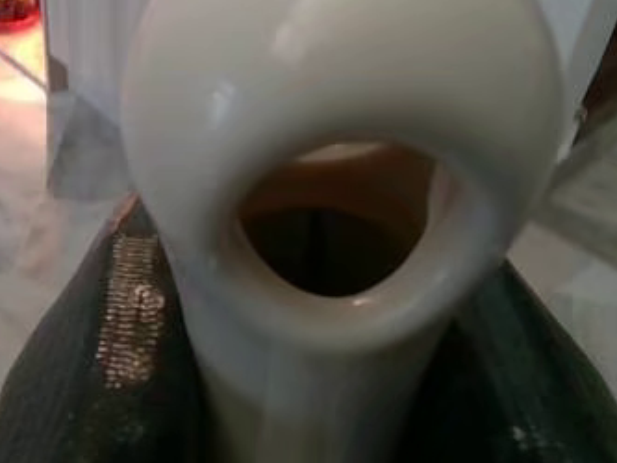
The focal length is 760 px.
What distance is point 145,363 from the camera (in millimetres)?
63

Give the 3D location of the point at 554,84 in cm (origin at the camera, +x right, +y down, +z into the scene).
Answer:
(2.0, -1.2, 6.2)

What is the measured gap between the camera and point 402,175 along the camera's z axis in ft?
0.204

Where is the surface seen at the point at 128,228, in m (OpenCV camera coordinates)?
(-0.017, 0.000, 0.071)

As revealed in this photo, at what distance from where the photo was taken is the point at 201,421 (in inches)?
2.67

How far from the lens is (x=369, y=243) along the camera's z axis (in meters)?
0.066

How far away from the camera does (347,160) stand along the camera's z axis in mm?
62

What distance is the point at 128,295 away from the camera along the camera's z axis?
0.217 feet

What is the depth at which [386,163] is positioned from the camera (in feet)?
0.204

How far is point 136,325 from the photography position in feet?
0.212

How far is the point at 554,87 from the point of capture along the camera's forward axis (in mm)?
62

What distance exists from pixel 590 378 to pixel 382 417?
0.020m

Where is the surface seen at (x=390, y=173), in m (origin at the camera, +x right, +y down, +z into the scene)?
(0.007, -0.005, 0.062)
